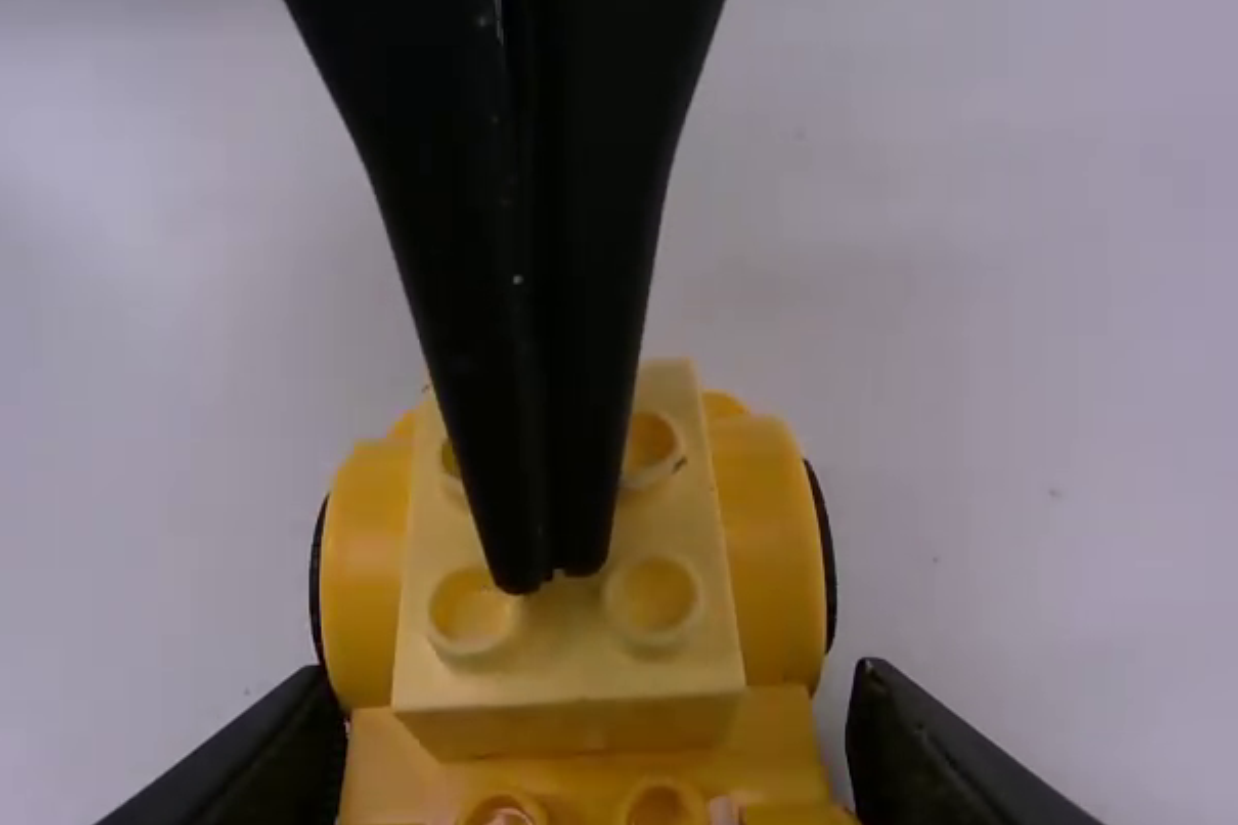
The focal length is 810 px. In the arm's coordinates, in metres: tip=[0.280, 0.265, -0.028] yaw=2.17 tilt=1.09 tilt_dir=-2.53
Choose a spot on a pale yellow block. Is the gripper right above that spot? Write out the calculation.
Pale yellow block: pixel (561, 727)
Spot straight below the gripper: (591, 709)
Error right in the picture ≈ -0.002 m
Error up in the picture ≈ -0.008 m
Picture right, in the arm's axes = (cos(yaw), sin(yaw)) = (cos(2.17), sin(2.17)) = (-0.564, 0.826)
Picture up, in the arm's axes = (-sin(yaw), cos(yaw)) = (-0.826, -0.564)
Move = error right × picture right + error up × picture up = -0.002 × (-0.564, 0.826) + (-0.008) × (-0.826, -0.564) = (0.008, 0.003) m
New position = tip + move = (0.280, 0.265) + (0.008, 0.003) = (0.288, 0.268) m
Length of the move = √(0.008² + 0.003²) = 0.009 m
Lined up (within 0.02 m)? 0.009 < 0.02, so yes
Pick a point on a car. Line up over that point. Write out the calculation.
Car: pixel (778, 561)
Spot straight below the gripper: (591, 709)
Error right in the picture ≈ 0.021 m
Error up in the picture ≈ 0.009 m
Picture right, in the arm's axes = (cos(yaw), sin(yaw)) = (cos(2.17), sin(2.17)) = (-0.564, 0.826)
Picture up, in the arm's axes = (-sin(yaw), cos(yaw)) = (-0.826, -0.564)
Move = error right × picture right + error up × picture up = 0.021 × (-0.564, 0.826) + 0.009 × (-0.826, -0.564) = (-0.019, 0.012) m
New position = tip + move = (0.280, 0.265) + (-0.019, 0.012) = (0.261, 0.277) m
Length of the move = √((-0.019)² + 0.012²) = 0.022 m
Lined up before the move (within 0.02 m)? 0.022 ≥ 0.02, so no
